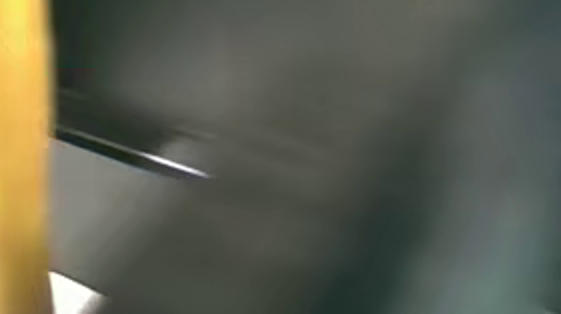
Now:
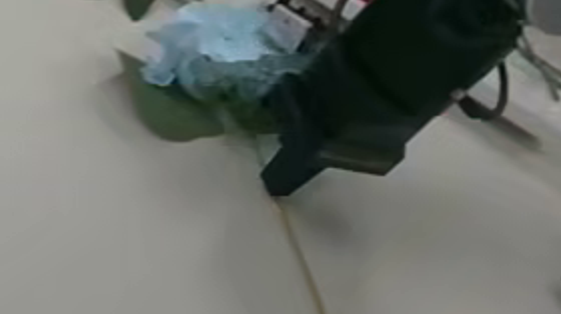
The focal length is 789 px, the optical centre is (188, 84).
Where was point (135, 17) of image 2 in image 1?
out of view
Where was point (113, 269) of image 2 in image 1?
out of view
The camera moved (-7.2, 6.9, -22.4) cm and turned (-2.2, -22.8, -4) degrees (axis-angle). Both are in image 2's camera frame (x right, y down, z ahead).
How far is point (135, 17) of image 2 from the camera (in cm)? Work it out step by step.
Same point in image 1: out of view, so can't triangulate
Estimated depth: about 71.7 cm
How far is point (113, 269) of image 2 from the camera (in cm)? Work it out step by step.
Same point in image 1: out of view, so can't triangulate
Estimated depth: about 48.8 cm
